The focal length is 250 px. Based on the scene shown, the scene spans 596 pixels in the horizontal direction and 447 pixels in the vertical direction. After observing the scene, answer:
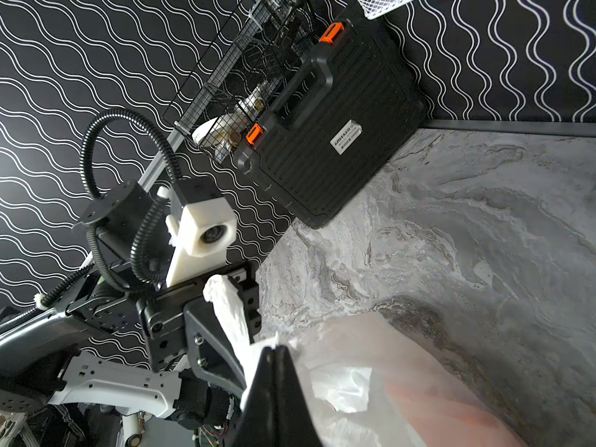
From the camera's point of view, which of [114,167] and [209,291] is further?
[114,167]

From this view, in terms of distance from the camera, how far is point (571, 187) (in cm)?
36.1

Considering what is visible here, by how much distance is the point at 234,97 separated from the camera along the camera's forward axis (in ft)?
2.09

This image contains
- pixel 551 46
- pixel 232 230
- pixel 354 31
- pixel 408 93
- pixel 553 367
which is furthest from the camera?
pixel 408 93

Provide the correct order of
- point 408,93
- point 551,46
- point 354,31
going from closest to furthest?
point 551,46
point 354,31
point 408,93

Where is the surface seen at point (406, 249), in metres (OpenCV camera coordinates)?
(0.194, 0.044, 0.476)

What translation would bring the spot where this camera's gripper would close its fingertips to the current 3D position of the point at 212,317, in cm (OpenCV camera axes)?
(-5.8, 1.7, 8.9)

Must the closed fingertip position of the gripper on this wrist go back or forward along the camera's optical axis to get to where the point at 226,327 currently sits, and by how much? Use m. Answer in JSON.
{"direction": "forward", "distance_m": 0.075}

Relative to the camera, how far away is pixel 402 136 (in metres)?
0.59

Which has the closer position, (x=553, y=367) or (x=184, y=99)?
(x=553, y=367)

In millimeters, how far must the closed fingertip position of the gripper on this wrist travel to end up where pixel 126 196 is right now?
210

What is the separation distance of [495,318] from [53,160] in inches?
33.08

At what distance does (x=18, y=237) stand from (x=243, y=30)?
68.6 cm

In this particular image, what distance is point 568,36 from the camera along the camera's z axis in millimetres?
338

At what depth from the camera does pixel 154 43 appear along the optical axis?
1.702 feet

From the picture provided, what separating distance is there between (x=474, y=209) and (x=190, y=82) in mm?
633

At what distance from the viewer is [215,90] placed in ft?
1.98

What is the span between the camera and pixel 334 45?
1.464 ft

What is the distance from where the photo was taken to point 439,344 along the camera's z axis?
37.2 centimetres

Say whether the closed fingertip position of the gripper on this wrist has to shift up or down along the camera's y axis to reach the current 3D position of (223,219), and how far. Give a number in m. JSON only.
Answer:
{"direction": "up", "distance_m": 0.052}

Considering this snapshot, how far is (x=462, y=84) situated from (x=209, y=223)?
1.770 feet

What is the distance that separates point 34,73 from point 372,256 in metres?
0.75

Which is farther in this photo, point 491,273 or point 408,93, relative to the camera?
point 408,93

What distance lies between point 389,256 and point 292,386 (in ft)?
1.49

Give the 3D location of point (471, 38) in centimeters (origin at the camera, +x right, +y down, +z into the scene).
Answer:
(26.8, -26.9, 40.8)

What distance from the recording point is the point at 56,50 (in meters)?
0.45

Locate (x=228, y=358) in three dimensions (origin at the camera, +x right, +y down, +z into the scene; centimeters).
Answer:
(-4.9, 8.7, 17.0)
